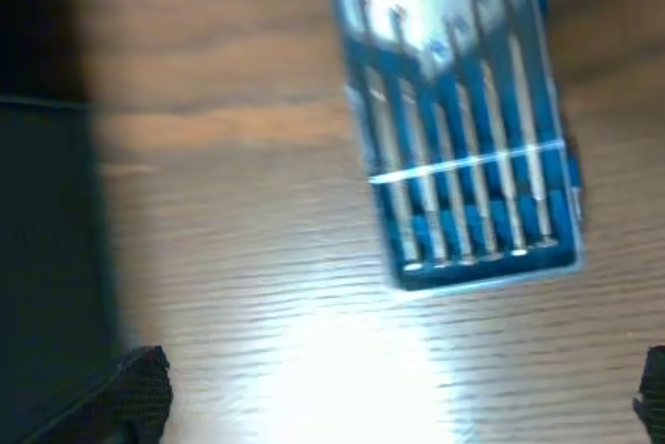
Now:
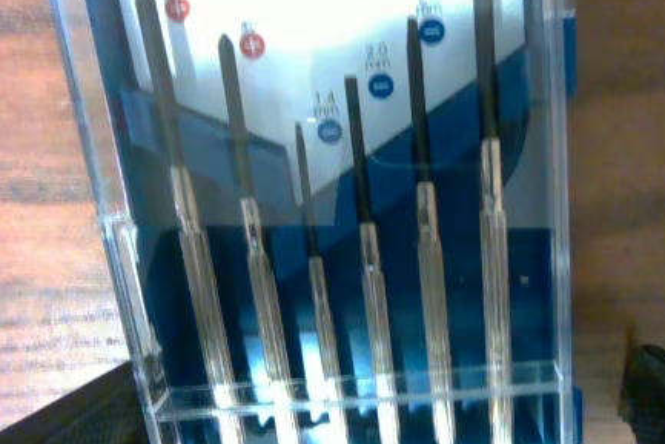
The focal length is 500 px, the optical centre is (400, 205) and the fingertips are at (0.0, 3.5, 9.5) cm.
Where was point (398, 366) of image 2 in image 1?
[481, 149]
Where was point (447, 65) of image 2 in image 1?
[491, 11]
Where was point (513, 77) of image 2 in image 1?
[517, 11]
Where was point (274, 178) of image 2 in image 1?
[417, 76]
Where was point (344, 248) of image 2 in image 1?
[450, 97]
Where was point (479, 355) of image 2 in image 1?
[514, 137]
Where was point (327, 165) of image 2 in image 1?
[440, 66]
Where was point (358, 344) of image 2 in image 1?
[461, 142]
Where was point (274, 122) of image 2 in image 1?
[414, 45]
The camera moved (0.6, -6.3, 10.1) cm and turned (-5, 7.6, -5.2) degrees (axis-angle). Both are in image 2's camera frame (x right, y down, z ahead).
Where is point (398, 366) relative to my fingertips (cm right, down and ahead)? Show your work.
Same point in image 1: (481, 149)
Lens distortion: small
Corrected for the turn = (481, 149) rotated by (5, -7.6, 5.2) degrees = (421, 110)
Disparity in y = 110 - 366 = -256 px
Pixels from centre = 110 - 205 = -95 px
Depth = (focal length · move down - pixels from centre · move ahead) / disparity = (500 · (-6.3) - (-95) · 10.1) / (-256) = (-3150 - (-959.5)) / (-256) = -2190.5 / (-256) = 8.6 cm
Right of the camera = (x - centre x) · depth / focal length = (398 - 400) · 8.6 / 500 = 0.0 cm
Down from the camera = (y - centre y) · depth / focal length = (366 - 205) · 8.6 / 500 = 2.8 cm
From the fingertips = (right, down, depth) - fingertips = (0.0, 2.8, 8.6) - (0.0, 3.5, 9.5) = (0.0, -0.7, -0.9) cm
Between the fingers? maybe
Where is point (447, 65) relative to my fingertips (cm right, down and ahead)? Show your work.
Same point in image 1: (491, 11)
Lens distortion: small
Corrected for the turn = (491, 11) rotated by (5, -7.6, 5.2) degrees = (445, -31)
Disparity in y = -31 - 65 = -96 px
Pixels from centre = -31 - 205 = -236 px
Depth = (focal length · move down - pixels from centre · move ahead) / disparity = (500 · (-6.3) - (-236) · 10.1) / (-96) = (-3150 - (-2383.6)) / (-96) = -766.4 / (-96) = 8.0 cm
Right of the camera = (x - centre x) · depth / focal length = (447 - 400) · 8.0 / 500 = 0.8 cm
Down from the camera = (y - centre y) · depth / focal length = (65 - 205) · 8.0 / 500 = -2.2 cm
From the fingertips = (right, down, depth) - fingertips = (0.8, -2.2, 8.0) - (0.0, 3.5, 9.5) = (0.8, -5.7, -1.5) cm
Between the fingers? no
